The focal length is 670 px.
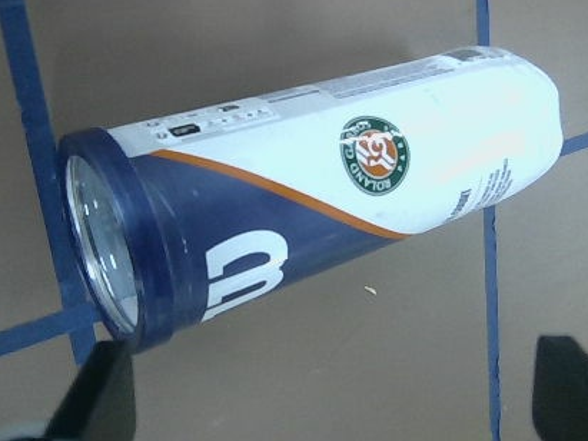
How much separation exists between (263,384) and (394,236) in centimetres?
11.3

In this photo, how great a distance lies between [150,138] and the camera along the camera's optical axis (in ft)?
0.701

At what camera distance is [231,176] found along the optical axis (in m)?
0.214

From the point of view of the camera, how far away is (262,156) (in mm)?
221

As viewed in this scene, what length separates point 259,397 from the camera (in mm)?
330

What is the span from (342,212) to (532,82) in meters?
0.119

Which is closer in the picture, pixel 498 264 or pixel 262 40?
pixel 262 40

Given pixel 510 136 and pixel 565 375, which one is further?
pixel 510 136

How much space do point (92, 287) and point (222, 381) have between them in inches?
3.66

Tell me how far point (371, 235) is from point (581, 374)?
129 millimetres

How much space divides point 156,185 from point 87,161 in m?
0.025

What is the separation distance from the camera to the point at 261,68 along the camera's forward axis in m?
0.292

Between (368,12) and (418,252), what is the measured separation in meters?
0.133

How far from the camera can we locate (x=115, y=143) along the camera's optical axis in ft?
0.685

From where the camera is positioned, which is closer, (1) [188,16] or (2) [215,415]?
(1) [188,16]

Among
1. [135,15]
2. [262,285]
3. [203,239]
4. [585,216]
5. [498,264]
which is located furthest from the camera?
[585,216]

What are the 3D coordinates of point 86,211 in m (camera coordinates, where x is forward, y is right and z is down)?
(0.233, -0.073, -0.003)

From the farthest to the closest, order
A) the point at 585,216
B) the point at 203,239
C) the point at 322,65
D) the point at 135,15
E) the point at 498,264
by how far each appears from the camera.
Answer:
the point at 585,216, the point at 498,264, the point at 322,65, the point at 135,15, the point at 203,239

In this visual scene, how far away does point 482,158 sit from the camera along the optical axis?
0.272 m

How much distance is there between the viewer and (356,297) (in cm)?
35.2

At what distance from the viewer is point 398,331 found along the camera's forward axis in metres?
0.375

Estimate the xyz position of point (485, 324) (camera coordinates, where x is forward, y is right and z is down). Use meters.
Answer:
(0.416, 0.118, 0.064)

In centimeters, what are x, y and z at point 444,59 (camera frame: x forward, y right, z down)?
(29.0, 6.5, -7.0)
